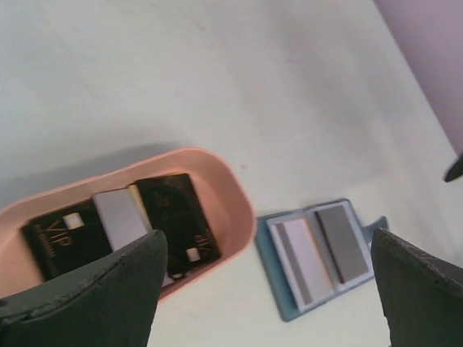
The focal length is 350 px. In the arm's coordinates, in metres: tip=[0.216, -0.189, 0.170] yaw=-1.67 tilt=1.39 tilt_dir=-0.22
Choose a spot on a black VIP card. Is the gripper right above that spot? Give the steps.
Black VIP card: pixel (66, 237)
Spot straight below the gripper: (152, 299)
Offset right in the picture: about -0.071 m
Offset up in the picture: about 0.034 m
Picture right, in the arm's axes = (cos(yaw), sin(yaw)) = (cos(-1.67), sin(-1.67)) = (-0.099, -0.995)
Picture up, in the arm's axes = (-sin(yaw), cos(yaw)) = (0.995, -0.099)
Move = offset right * picture right + offset up * picture up = -0.071 * (-0.099, -0.995) + 0.034 * (0.995, -0.099) = (0.041, 0.067) m
New position = tip + move = (0.216, -0.189) + (0.041, 0.067) = (0.257, -0.122) m
Distance to move = sqrt(0.041^2 + 0.067^2) = 0.079 m
Lined up (within 0.02 m)? 0.079 >= 0.02, so no
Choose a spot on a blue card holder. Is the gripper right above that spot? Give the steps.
Blue card holder: pixel (291, 312)
Spot straight below the gripper: (152, 299)
Offset right in the picture: about 0.132 m
Offset up in the picture: about 0.001 m
Picture right, in the arm's axes = (cos(yaw), sin(yaw)) = (cos(-1.67), sin(-1.67)) = (-0.099, -0.995)
Picture up, in the arm's axes = (-sin(yaw), cos(yaw)) = (0.995, -0.099)
Move = offset right * picture right + offset up * picture up = 0.132 * (-0.099, -0.995) + 0.001 * (0.995, -0.099) = (-0.012, -0.131) m
New position = tip + move = (0.216, -0.189) + (-0.012, -0.131) = (0.204, -0.320) m
Distance to move = sqrt((-0.012)^2 + (-0.131)^2) = 0.132 m
Lined up (within 0.02 m)? 0.132 >= 0.02, so no
